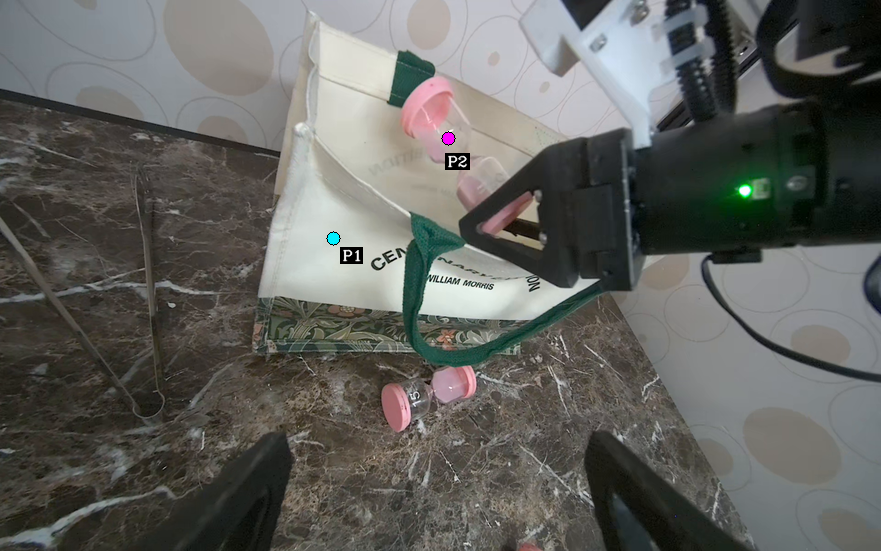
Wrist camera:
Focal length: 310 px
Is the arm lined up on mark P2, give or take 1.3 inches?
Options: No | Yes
No
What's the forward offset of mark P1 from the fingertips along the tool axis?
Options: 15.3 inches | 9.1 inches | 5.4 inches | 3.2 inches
5.4 inches
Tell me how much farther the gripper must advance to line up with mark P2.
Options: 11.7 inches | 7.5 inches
7.5 inches
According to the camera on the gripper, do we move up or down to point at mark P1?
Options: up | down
up
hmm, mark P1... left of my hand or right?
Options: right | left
left
